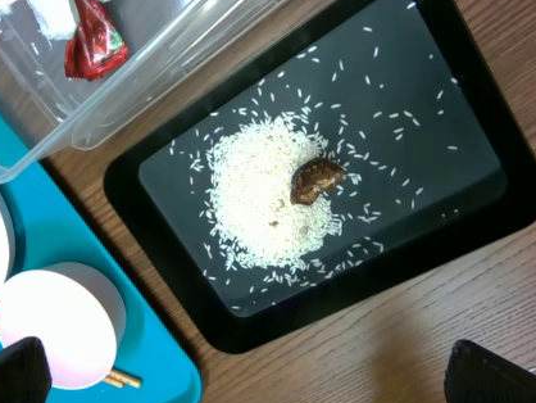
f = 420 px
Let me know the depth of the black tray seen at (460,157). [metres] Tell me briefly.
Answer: The black tray sits about 0.298 m away.
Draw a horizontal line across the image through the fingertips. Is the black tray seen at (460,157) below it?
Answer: No.
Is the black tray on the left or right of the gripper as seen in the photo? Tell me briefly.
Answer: I'm going with right.
